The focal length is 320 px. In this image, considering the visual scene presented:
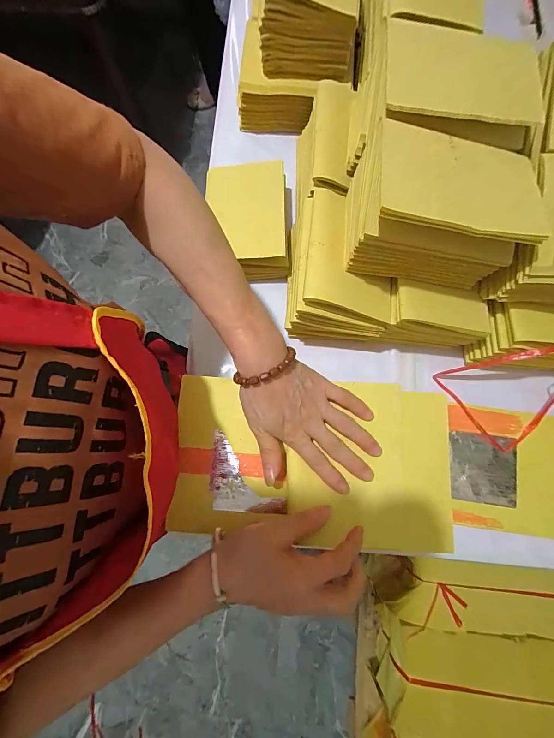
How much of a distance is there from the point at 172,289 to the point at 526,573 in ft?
5.135

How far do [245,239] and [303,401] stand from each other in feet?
1.154

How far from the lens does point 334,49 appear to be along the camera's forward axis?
1.418ft

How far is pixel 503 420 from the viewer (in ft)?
1.439

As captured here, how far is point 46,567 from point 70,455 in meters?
0.058

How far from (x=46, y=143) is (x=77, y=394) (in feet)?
0.485

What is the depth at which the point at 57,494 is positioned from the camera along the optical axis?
0.176 metres

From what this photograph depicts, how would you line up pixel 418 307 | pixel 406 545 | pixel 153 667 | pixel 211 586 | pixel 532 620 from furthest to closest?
pixel 153 667 > pixel 532 620 > pixel 418 307 > pixel 406 545 > pixel 211 586

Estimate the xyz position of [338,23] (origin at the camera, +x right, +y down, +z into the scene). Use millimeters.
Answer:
(76, -432, 403)

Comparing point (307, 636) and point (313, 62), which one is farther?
point (307, 636)

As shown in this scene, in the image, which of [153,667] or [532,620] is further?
[153,667]

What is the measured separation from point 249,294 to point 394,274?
19.6cm

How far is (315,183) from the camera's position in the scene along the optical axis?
0.412 m

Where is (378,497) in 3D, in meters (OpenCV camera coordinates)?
(0.099, 0.125, 0.313)

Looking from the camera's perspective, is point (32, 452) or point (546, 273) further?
point (546, 273)

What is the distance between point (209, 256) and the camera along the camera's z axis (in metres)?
0.269

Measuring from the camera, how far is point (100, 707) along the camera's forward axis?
119.4 cm

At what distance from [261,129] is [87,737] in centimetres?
197.5

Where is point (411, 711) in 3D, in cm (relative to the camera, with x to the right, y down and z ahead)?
(39.5, 100.4, 94.6)

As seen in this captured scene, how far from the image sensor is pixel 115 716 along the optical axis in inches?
46.64

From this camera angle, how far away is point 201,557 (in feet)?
0.871

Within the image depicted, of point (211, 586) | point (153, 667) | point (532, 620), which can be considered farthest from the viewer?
point (153, 667)

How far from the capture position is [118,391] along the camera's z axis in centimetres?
21.9
